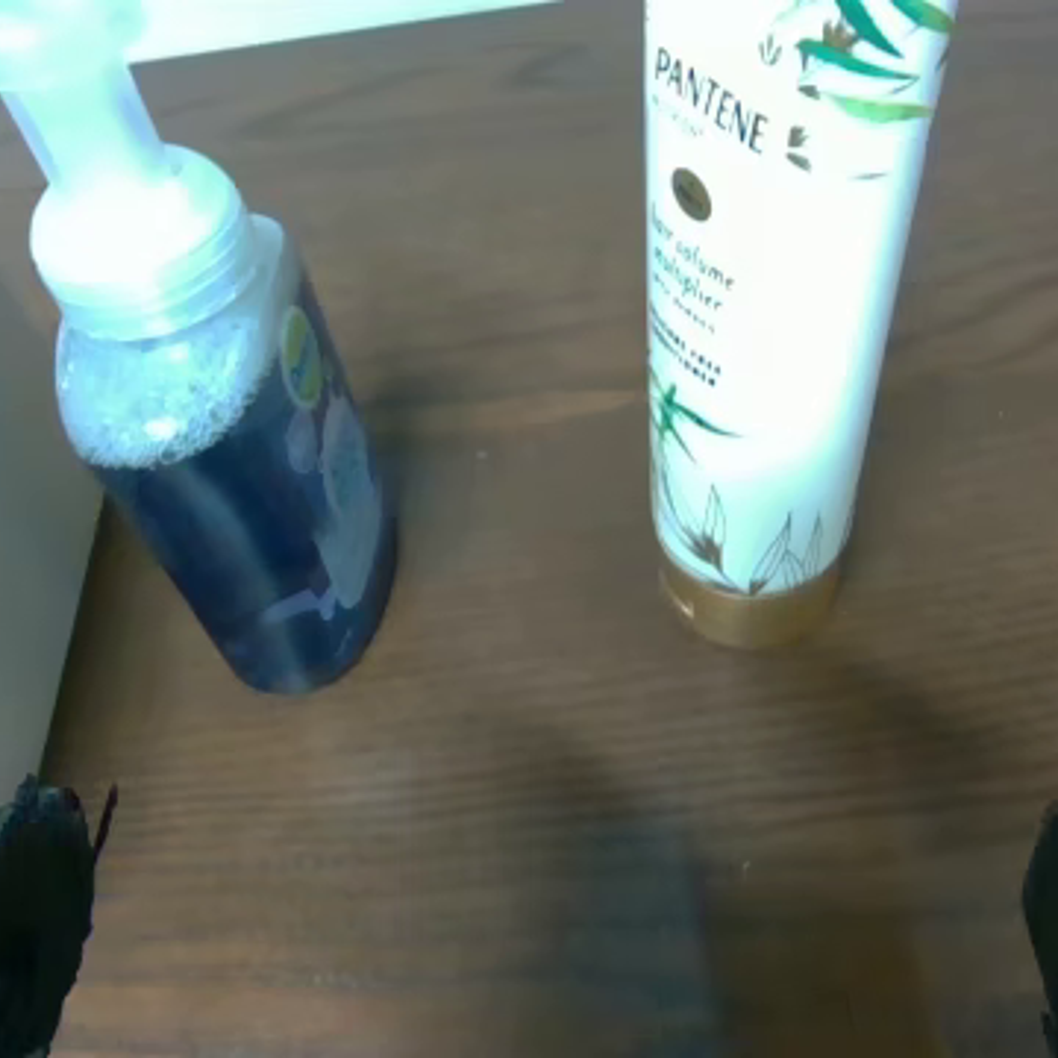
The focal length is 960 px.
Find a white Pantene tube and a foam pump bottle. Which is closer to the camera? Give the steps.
White Pantene tube: at (789, 92), depth ≈ 13.9 cm
Foam pump bottle: at (201, 383), depth ≈ 18.9 cm
Depths: 13.9 < 18.9
Closer to the camera: white Pantene tube
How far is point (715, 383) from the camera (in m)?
0.185
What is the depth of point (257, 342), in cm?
19.7
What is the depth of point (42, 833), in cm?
8.7
